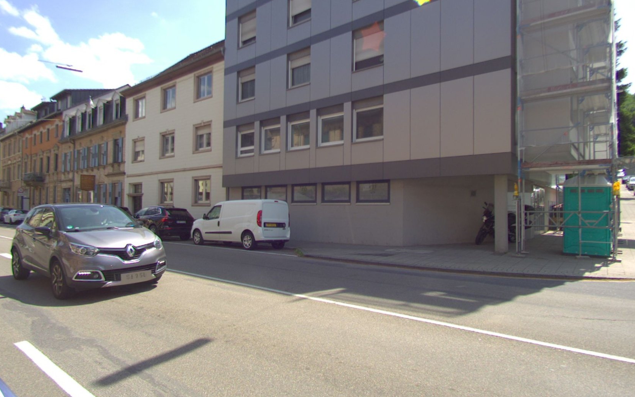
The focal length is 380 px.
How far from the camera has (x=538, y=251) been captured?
12.3 metres

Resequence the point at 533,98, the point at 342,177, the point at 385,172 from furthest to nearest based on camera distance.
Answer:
the point at 342,177, the point at 385,172, the point at 533,98

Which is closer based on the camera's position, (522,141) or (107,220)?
(107,220)

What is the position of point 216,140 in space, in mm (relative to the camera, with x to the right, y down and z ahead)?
(-5662, -3124, 21001)

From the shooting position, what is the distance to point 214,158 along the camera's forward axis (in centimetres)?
2104

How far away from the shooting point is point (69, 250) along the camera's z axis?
5.99 metres

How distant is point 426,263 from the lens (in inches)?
388

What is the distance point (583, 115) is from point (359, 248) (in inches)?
327

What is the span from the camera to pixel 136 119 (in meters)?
27.5

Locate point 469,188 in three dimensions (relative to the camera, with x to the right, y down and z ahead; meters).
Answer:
(5.67, -0.36, 14.58)

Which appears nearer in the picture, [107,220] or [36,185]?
[107,220]

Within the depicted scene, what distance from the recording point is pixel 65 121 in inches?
1424

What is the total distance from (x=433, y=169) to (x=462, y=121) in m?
1.68

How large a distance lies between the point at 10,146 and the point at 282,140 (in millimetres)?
51955

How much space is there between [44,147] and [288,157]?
123 feet

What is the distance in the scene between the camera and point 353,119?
1510cm

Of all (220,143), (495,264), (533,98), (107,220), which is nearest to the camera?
(107,220)

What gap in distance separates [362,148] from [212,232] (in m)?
6.70

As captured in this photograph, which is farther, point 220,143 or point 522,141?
point 220,143

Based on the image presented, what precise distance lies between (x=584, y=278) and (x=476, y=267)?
2.03 m

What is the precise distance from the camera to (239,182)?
62.2 feet

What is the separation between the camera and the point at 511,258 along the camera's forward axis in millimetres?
10816

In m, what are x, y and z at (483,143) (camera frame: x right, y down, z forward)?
(5.08, -1.65, 11.94)
